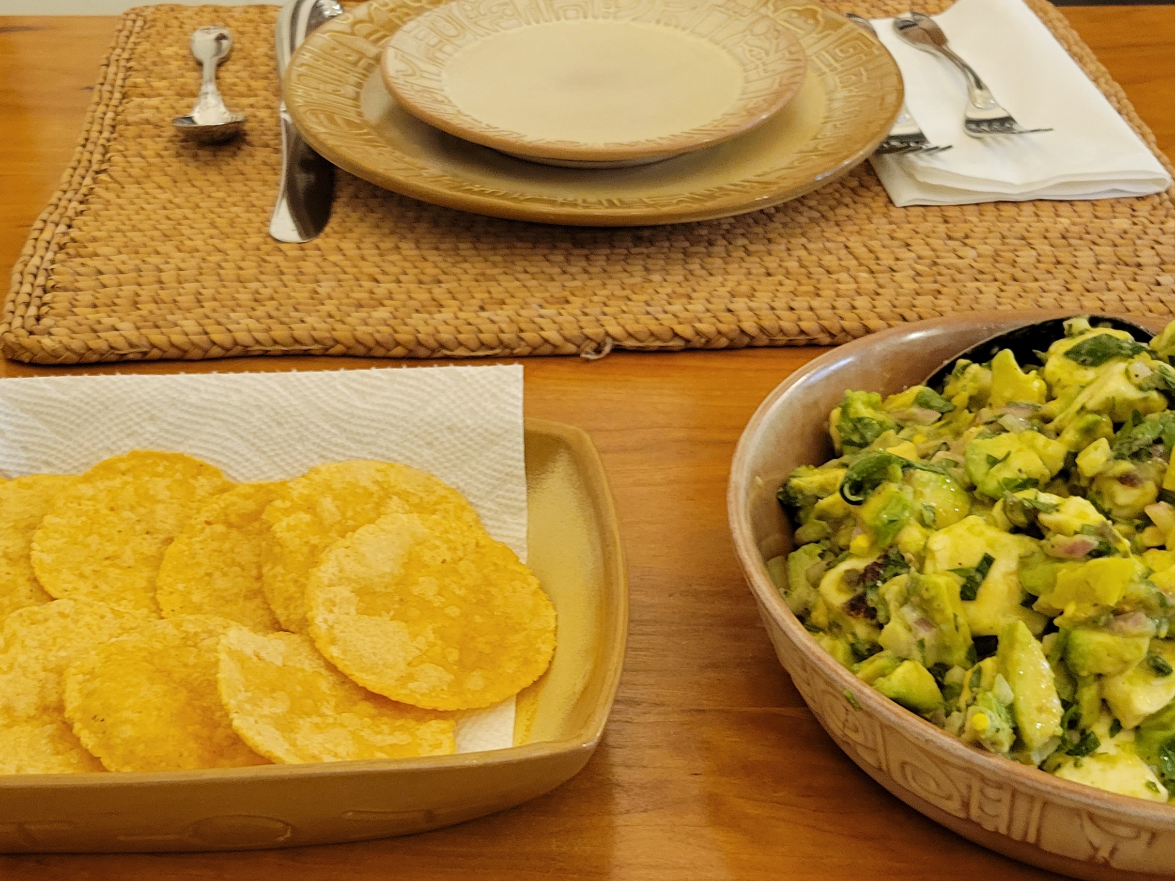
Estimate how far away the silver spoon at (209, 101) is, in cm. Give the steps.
Edge pixels: (208, 26), (208, 144)
Physical span across the line of sight ≈ 5.5 cm
Span in the image = 144 − 26 = 118 px
Focal length ≈ 1630 px
Distance from the camera = focal length × physical span ÷ span in the image = 1630 × 5.5 ÷ 118 = 76.0 cm
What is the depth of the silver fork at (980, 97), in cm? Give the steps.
Edge pixels: (893, 19), (1016, 134)
Physical span across the line of sight ≈ 7.8 cm
Span in the image = √((1016 − 893)² + (134 − 19)²) = 168 px
Distance from the camera = focal length × physical span ÷ span in the image = 1630 × 7.8 ÷ 168 = 75.7 cm
